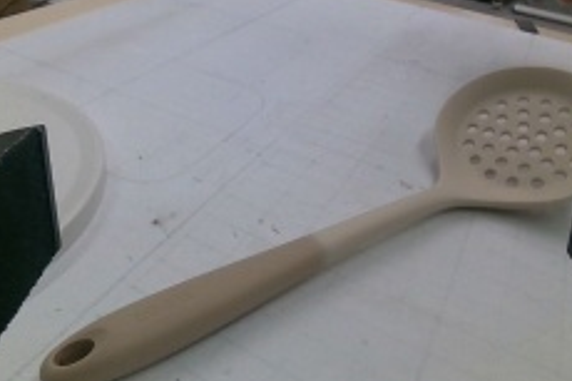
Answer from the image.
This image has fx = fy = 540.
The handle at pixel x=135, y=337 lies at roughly 0.195 meters from the camera.
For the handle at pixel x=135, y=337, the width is 0.020 meters.
